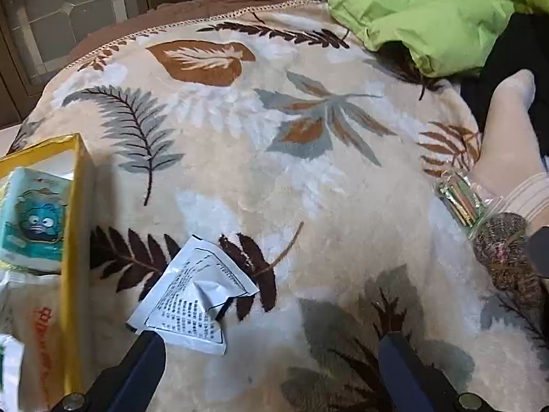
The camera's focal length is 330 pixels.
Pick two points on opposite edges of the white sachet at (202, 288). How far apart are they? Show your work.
Real size: about 7.2 cm
Opposite edges: (172, 344), (223, 251)
Apparent size = sqrt((223 - 172)^2 + (344 - 251)^2) = 106 px
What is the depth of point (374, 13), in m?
0.369
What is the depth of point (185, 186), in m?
0.256
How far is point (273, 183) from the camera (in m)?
0.260
